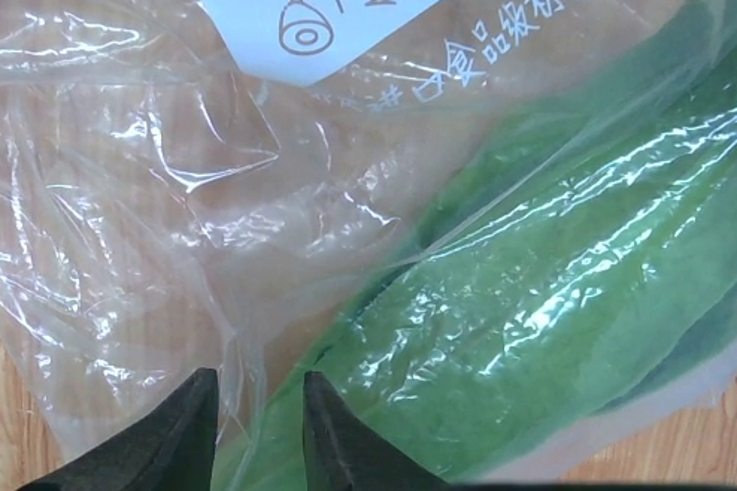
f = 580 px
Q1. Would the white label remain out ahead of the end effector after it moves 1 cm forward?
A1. Yes.

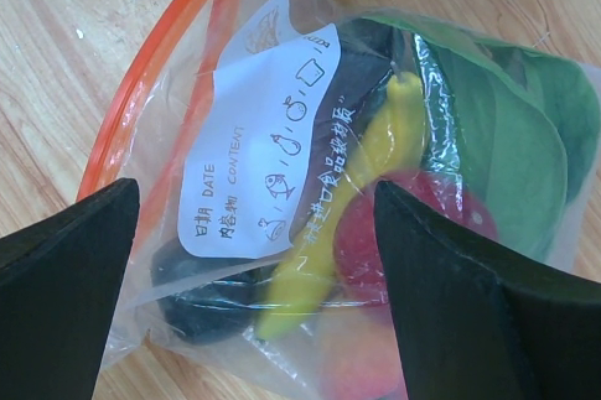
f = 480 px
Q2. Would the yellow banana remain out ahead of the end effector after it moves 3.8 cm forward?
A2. Yes.

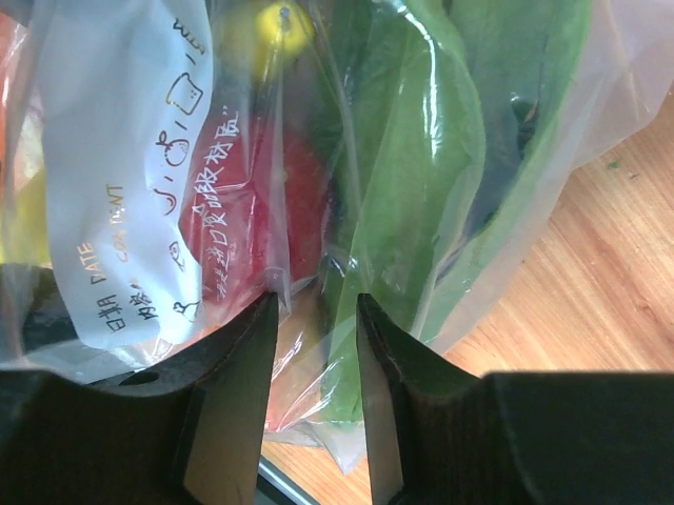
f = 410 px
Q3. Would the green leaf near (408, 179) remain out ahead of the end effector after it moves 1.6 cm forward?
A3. Yes.

